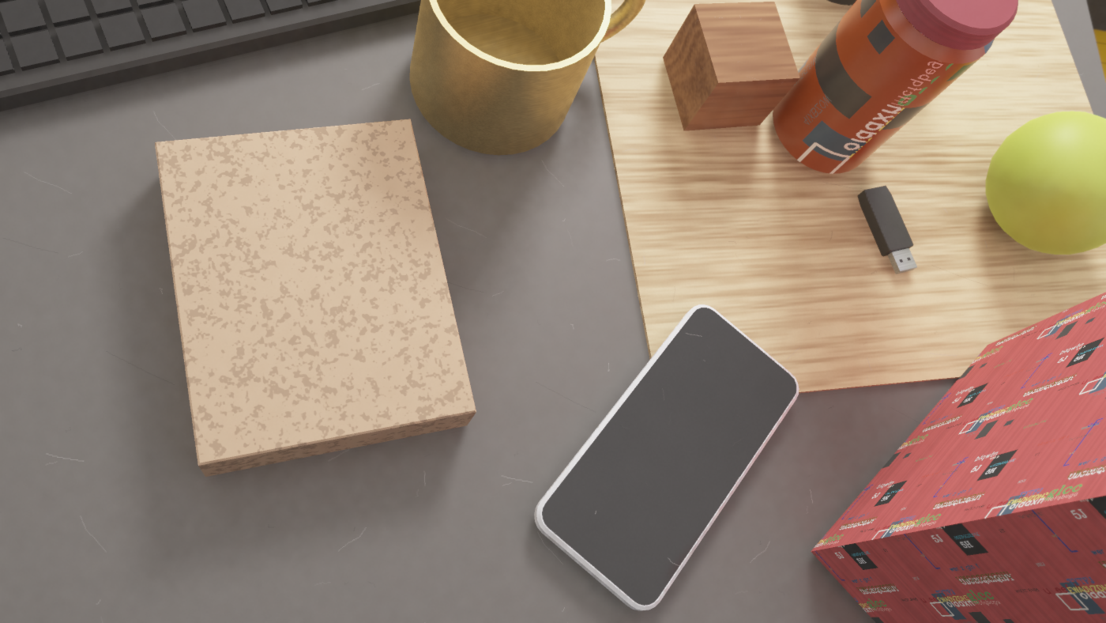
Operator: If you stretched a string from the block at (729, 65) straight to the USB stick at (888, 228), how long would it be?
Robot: Best guess: 130 mm.
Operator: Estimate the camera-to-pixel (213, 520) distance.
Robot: It's about 385 mm away.
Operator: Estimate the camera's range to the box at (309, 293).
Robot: It's 399 mm away.
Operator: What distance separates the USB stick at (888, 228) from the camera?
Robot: Close to 507 mm.
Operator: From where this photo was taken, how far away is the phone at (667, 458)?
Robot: The depth is 431 mm.
